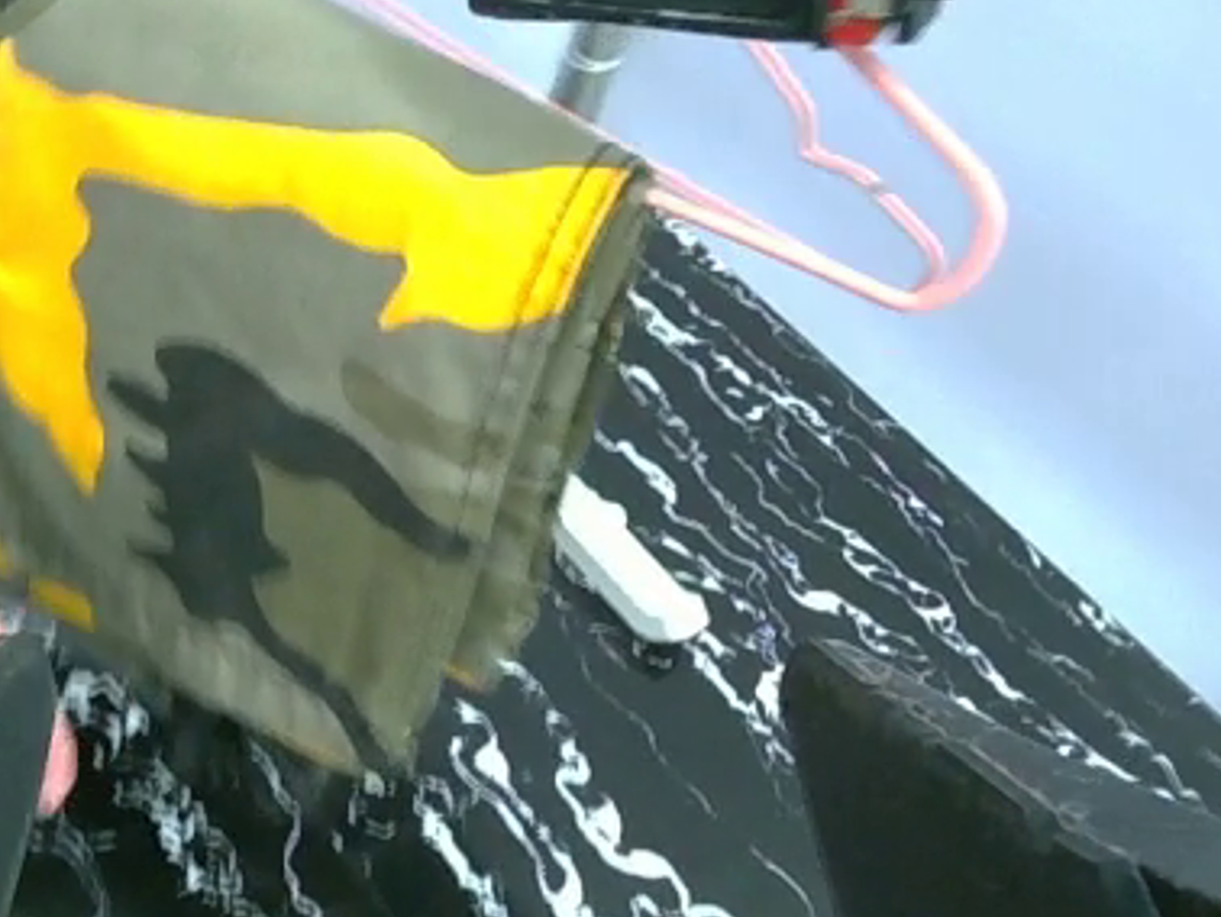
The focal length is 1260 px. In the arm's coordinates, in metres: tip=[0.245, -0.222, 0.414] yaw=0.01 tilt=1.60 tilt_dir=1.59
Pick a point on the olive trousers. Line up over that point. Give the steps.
Olive trousers: pixel (243, 379)
Spot straight below the gripper: below the picture
Gap right in the picture ≈ -0.026 m
Gap up in the picture ≈ 0.175 m
Picture right, in the arm's axes = (cos(yaw), sin(yaw)) = (cos(0.01), sin(0.01)) = (1.000, 0.010)
Picture up, in the arm's axes = (-sin(yaw), cos(yaw)) = (-0.010, 1.000)
Move = gap right × picture right + gap up × picture up = -0.026 × (1.000, 0.010) + 0.175 × (-0.010, 1.000) = (-0.028, 0.175) m
Target = tip + move = (0.245, -0.222) + (-0.028, 0.175) = (0.217, -0.047) m
Distance to move = √((-0.028)² + 0.175²) = 0.177 m
Already lined up (within 0.02 m)? 0.177 ≥ 0.02, so no
